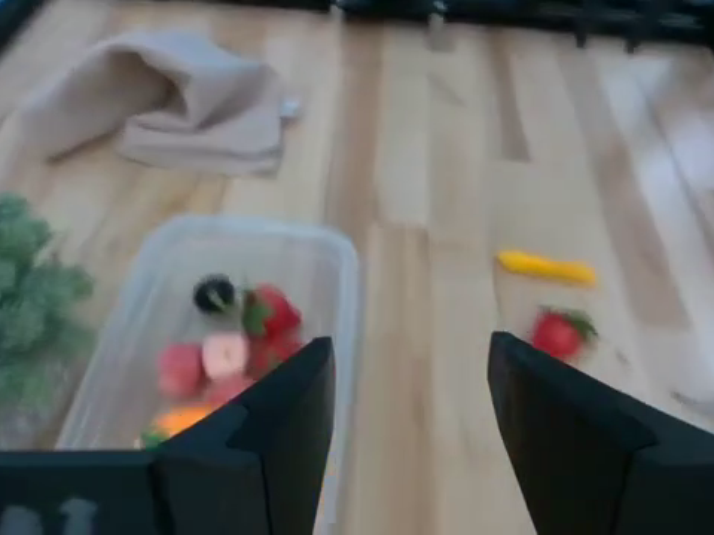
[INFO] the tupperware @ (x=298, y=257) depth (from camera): 33.8 cm
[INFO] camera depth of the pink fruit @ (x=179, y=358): 26.1 cm
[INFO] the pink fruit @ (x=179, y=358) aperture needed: 2.2 cm
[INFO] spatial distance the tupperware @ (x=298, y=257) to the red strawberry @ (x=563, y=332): 17.8 cm
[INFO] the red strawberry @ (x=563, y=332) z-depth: 28.3 cm
